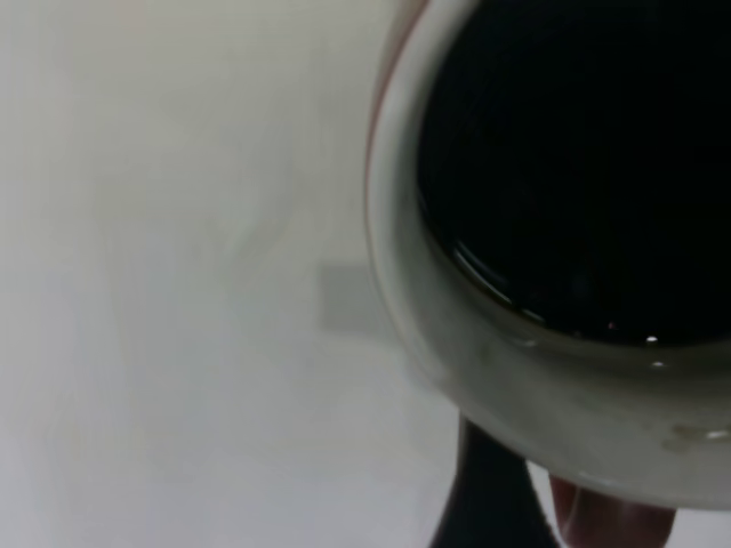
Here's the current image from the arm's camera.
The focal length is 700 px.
how far is it the coffee at (581, 171) to the spot at (327, 520)
Answer in m. Use a full sentence.
Answer: The coffee at (581, 171) and the spot at (327, 520) are 0.133 m apart.
Distance of the coffee at (581, 171) from the lens? Answer in m. Use a full sentence.
Answer: The camera is separated from the coffee at (581, 171) by 0.162 m.
which of the spot at (46, 462) and the spot at (81, 161) does the camera see from farther away
Use a full sentence.
Answer: Between the spot at (46, 462) and the spot at (81, 161), the one lying at greater depth is the spot at (46, 462).
What is the distance between the spot at (95, 459) and the spot at (178, 337), measured point to point? Answer in m. Use a full sentence.
Answer: The 3D distance between the spot at (95, 459) and the spot at (178, 337) comes to 0.061 m.
Give the depth of the spot at (395, 466) relative to the camera. Answer in m. Use a full sentence.
Answer: The spot at (395, 466) lies at roughly 0.209 m from the camera.
camera to the spot at (329, 300) distance pls
Answer in m. Use a full sentence.
Answer: In camera coordinates, the spot at (329, 300) has a depth of 0.191 m.
The spot at (327, 520) is how far from the camera? Answer in m. Use a full sentence.
Answer: The photo places the spot at (327, 520) at a depth of 0.222 m.
Depth of the spot at (178, 337) from the viewer? Answer in m. Use a full sentence.
Answer: The distance between the lens and the spot at (178, 337) is 0.206 m.
